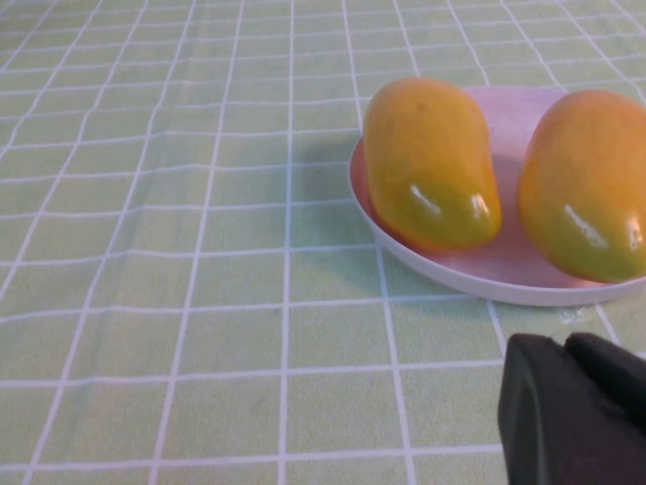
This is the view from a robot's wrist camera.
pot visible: no
